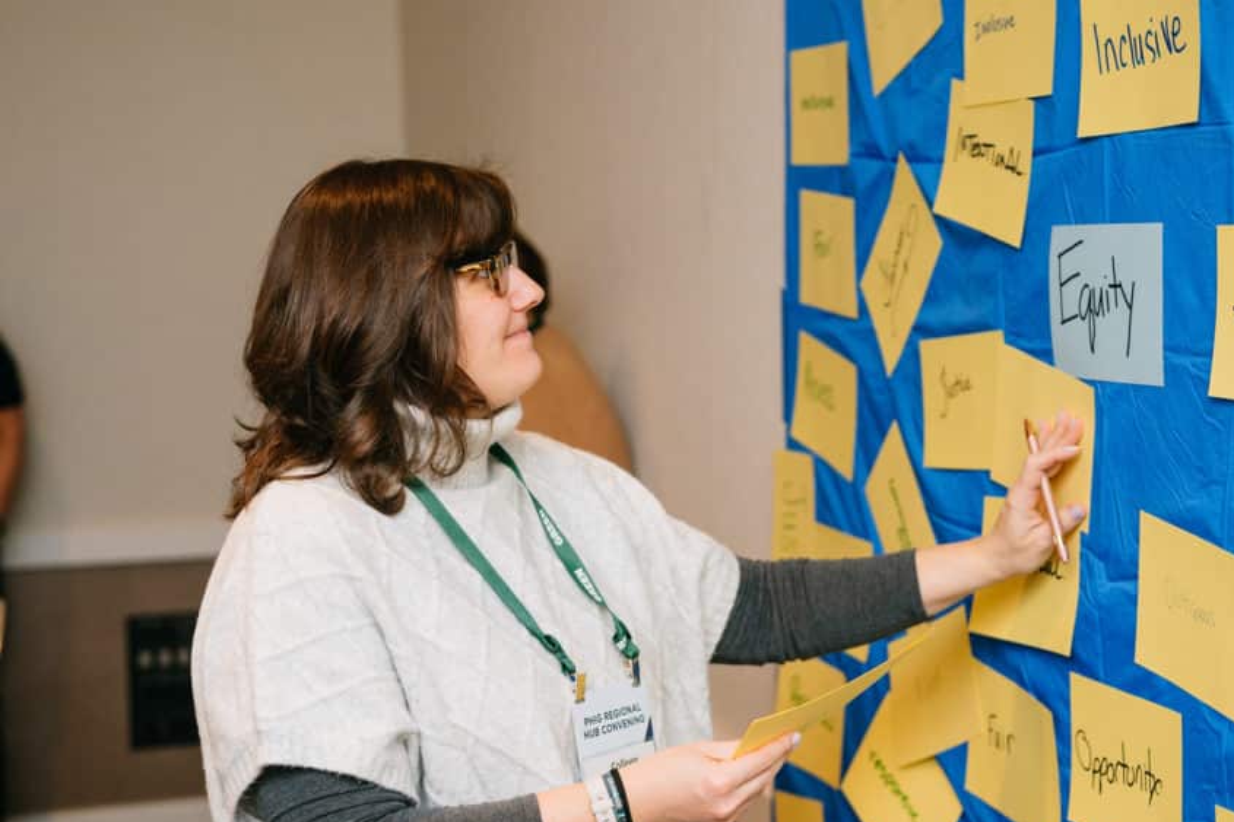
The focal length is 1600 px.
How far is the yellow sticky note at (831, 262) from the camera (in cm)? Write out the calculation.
Endpoints: (823, 191), (827, 312)
True size ≈ 13.5 cm
Apparent size = √((827 - 823)² + (312 - 191)²) = 121 px
Depth = focal length · true size / apparent size = 1600 · 13.5 / 121 = 178.5 cm
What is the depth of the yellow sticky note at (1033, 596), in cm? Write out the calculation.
Endpoints: (1002, 498), (985, 637)
True size ≈ 12.7 cm
Apparent size = √((1002 - 985)² + (637 - 498)²) = 140 px
Depth = focal length · true size / apparent size = 1600 · 12.7 / 140 = 145.1 cm
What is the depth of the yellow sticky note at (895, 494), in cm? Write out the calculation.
Endpoints: (890, 425), (927, 546)
True size ≈ 13.4 cm
Apparent size = √((927 - 890)² + (546 - 425)²) = 127 px
Depth = focal length · true size / apparent size = 1600 · 13.4 / 127 = 168.8 cm
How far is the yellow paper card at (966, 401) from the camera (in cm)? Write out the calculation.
Endpoints: (961, 334), (961, 470)
True size ≈ 13.1 cm
Apparent size = 470 - 334 = 136 px
Depth = focal length · true size / apparent size = 1600 · 13.1 / 136 = 154.1 cm
